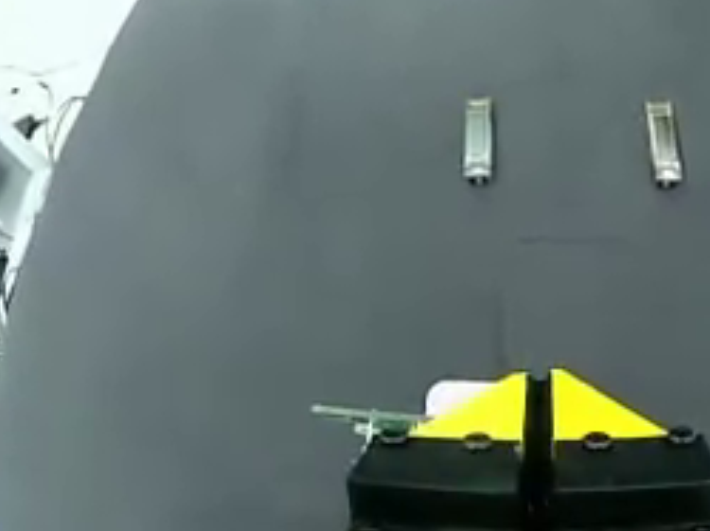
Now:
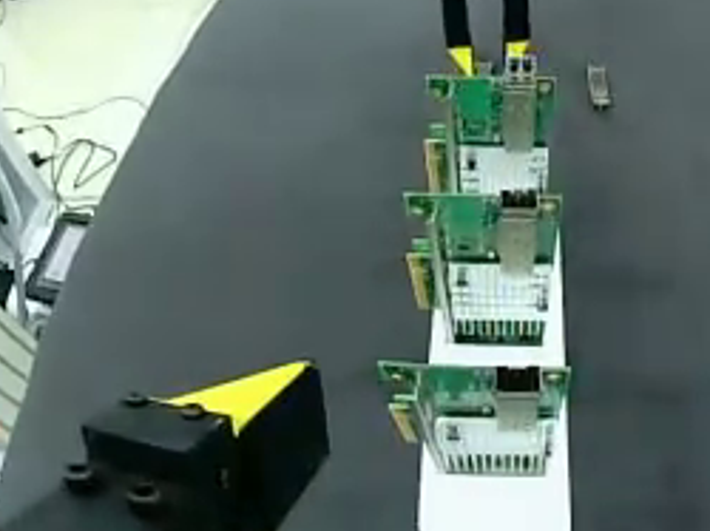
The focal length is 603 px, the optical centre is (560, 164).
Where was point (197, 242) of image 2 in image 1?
[108, 406]
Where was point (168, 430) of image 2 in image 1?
on the gripper
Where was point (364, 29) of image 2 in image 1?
[313, 37]
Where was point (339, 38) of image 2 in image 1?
[277, 54]
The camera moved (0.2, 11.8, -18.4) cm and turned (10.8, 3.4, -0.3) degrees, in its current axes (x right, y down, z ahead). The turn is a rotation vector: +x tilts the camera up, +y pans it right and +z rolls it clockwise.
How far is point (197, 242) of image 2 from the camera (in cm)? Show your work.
Match in image 1: (108, 406)
Lens distortion: too large to triangulate
Estimated depth ≈ 38.2 cm
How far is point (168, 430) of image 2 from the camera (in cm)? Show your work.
Match in image 1: it moves with the camera, so can't triangulate
Estimated depth ≈ 7.0 cm
